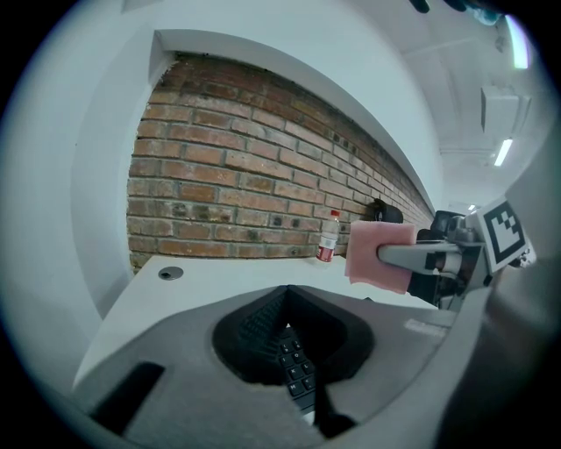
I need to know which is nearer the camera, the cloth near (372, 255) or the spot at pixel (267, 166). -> It's the cloth near (372, 255).
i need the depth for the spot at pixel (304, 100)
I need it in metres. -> 0.422 m.
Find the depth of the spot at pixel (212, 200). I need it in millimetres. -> 374 mm from the camera.
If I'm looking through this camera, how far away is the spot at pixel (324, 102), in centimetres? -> Looks like 44.8 cm.
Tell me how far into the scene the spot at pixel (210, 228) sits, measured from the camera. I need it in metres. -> It's 0.387 m away.
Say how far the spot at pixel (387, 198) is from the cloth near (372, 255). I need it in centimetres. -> Around 91.9 cm, point to point.
